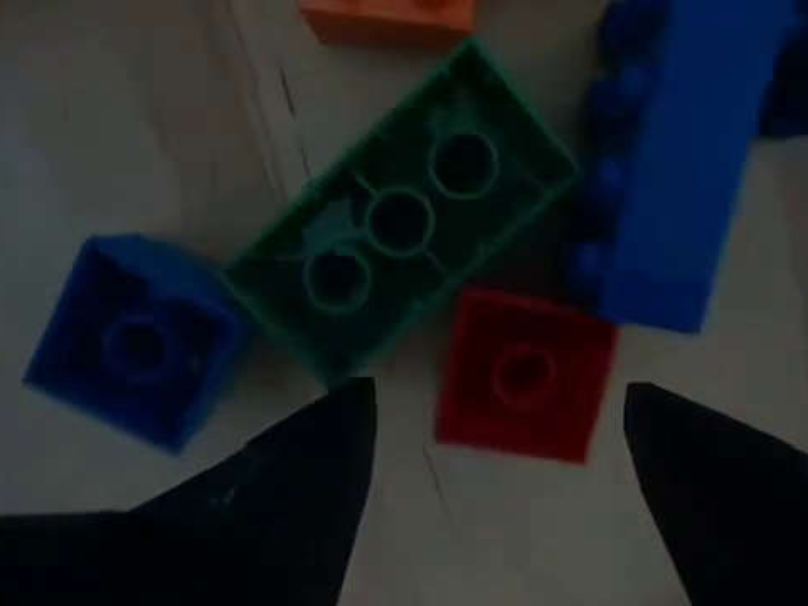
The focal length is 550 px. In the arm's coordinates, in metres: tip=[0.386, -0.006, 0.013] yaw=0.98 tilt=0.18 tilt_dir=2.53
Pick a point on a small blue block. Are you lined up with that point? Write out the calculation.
Small blue block: pixel (132, 344)
Going straight down, the gripper lands at: (506, 398)
Offset right in the picture: about -0.074 m
Offset up in the picture: about 0.012 m
Picture right, in the arm's axes = (cos(yaw), sin(yaw)) = (cos(0.98), sin(0.98)) = (0.557, 0.830)
Picture up, in the arm's axes = (-sin(yaw), cos(yaw)) = (-0.830, 0.557)
Move = offset right * picture right + offset up * picture up = -0.074 * (0.557, 0.830) + 0.012 * (-0.830, 0.557) = (-0.051, -0.055) m
Goal = tip + move = (0.386, -0.006) + (-0.051, -0.055) = (0.335, -0.061) m
Distance to move = sqrt((-0.051)^2 + (-0.055)^2) = 0.075 m
Lined up (within 0.02 m)? 0.075 >= 0.02, so no
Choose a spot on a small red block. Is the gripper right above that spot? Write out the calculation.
Small red block: pixel (526, 374)
Going straight down, the gripper lands at: (506, 398)
Offset right in the picture: about 0.003 m
Offset up in the picture: about 0.004 m
Picture right, in the arm's axes = (cos(yaw), sin(yaw)) = (cos(0.98), sin(0.98)) = (0.557, 0.830)
Picture up, in the arm's axes = (-sin(yaw), cos(yaw)) = (-0.830, 0.557)
Move = offset right * picture right + offset up * picture up = 0.003 * (0.557, 0.830) + 0.004 * (-0.830, 0.557) = (-0.002, 0.005) m
Goal = tip + move = (0.386, -0.006) + (-0.002, 0.005) = (0.384, -0.001) m
Distance to move = sqrt((-0.002)^2 + 0.005^2) = 0.005 m
Lined up (within 0.02 m)? 0.005 < 0.02, so yes
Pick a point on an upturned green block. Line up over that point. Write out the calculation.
Upturned green block: pixel (401, 221)
Going straight down, the gripper lands at: (506, 398)
Offset right in the picture: about -0.021 m
Offset up in the picture: about 0.035 m
Picture right, in the arm's axes = (cos(yaw), sin(yaw)) = (cos(0.98), sin(0.98)) = (0.557, 0.830)
Picture up, in the arm's axes = (-sin(yaw), cos(yaw)) = (-0.830, 0.557)
Move = offset right * picture right + offset up * picture up = -0.021 * (0.557, 0.830) + 0.035 * (-0.830, 0.557) = (-0.041, 0.002) m
Goal = tip + move = (0.386, -0.006) + (-0.041, 0.002) = (0.345, -0.004) m
Distance to move = sqrt((-0.041)^2 + 0.002^2) = 0.041 m
Lined up already (within 0.02 m)? 0.041 >= 0.02, so no
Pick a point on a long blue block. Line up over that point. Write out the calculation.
Long blue block: pixel (677, 169)
Going straight down, the gripper lands at: (506, 398)
Offset right in the picture: about 0.027 m
Offset up in the picture: about 0.044 m
Picture right, in the arm's axes = (cos(yaw), sin(yaw)) = (cos(0.98), sin(0.98)) = (0.557, 0.830)
Picture up, in the arm's axes = (-sin(yaw), cos(yaw)) = (-0.830, 0.557)
Move = offset right * picture right + offset up * picture up = 0.027 * (0.557, 0.830) + 0.044 * (-0.830, 0.557) = (-0.021, 0.047) m
Goal = tip + move = (0.386, -0.006) + (-0.021, 0.047) = (0.365, 0.041) m
Distance to move = sqrt((-0.021)^2 + 0.047^2) = 0.051 m
Lined up already (within 0.02 m)? 0.051 >= 0.02, so no
